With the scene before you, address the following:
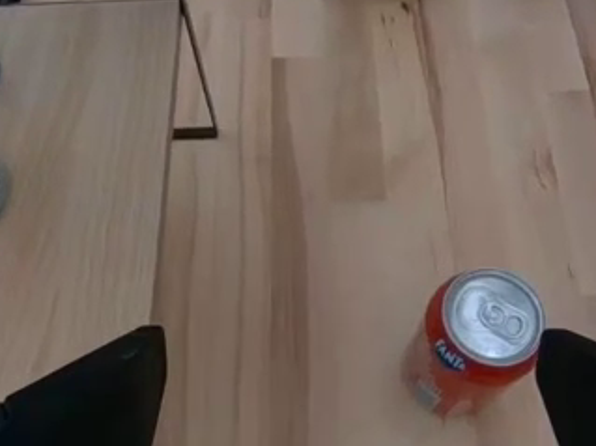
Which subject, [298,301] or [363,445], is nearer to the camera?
[363,445]

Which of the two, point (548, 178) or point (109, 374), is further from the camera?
point (548, 178)

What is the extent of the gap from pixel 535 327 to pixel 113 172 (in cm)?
24.0

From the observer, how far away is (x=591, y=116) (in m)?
0.518

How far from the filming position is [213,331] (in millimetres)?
441

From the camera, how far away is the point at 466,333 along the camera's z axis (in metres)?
0.312

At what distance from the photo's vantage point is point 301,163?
507mm

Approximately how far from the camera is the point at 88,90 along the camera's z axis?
14.21 inches

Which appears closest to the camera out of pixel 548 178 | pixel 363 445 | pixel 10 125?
pixel 10 125

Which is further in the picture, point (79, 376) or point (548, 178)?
point (548, 178)

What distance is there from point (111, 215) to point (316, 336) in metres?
0.183

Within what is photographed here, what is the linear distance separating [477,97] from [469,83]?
1.7 centimetres

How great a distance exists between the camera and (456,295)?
1.051 feet

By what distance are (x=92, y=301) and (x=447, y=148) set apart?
325 millimetres

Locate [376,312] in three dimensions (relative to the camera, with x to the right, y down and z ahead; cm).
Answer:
(5.8, 6.6, 44.4)

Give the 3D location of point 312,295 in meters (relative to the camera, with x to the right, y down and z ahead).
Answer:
(0.011, 0.055, 0.451)

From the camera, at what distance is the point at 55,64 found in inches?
14.63

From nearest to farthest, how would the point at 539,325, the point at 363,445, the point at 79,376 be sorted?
the point at 79,376
the point at 539,325
the point at 363,445

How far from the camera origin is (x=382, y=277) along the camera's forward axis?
457 mm

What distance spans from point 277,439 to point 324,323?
89mm

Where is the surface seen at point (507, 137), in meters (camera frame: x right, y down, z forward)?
(0.176, -0.072, 0.512)

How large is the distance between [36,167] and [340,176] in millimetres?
242

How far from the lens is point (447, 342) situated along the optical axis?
31.4 centimetres
